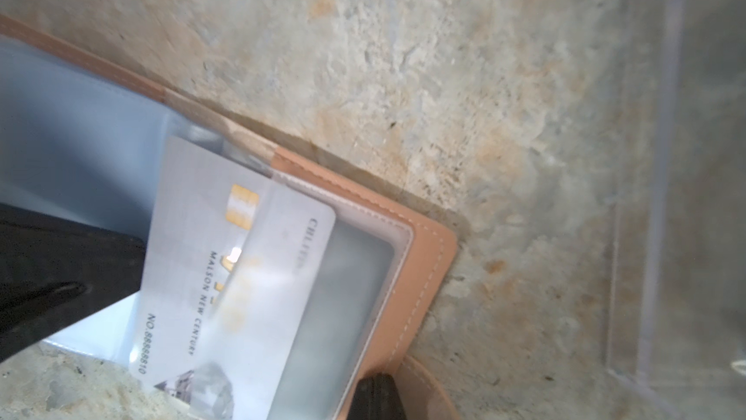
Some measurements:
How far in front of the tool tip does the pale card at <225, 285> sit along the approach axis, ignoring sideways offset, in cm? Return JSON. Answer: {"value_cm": 1.8}
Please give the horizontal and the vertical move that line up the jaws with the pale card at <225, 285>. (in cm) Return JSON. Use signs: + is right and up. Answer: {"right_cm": -5.2, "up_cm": 2.5}
